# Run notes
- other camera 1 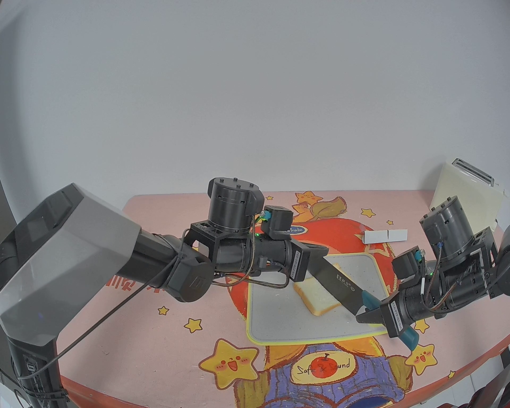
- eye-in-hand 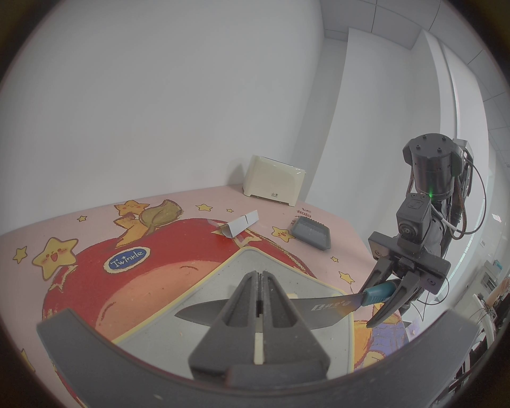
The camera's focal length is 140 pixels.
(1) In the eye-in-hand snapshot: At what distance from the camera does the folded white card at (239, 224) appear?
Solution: Around 27.1 cm.
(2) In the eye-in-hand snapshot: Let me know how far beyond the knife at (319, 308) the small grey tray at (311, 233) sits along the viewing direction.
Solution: Around 27.2 cm.
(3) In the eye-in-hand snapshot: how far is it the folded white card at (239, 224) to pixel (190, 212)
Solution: Around 11.7 cm.
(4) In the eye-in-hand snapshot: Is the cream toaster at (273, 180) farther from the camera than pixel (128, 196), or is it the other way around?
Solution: The cream toaster at (273, 180).
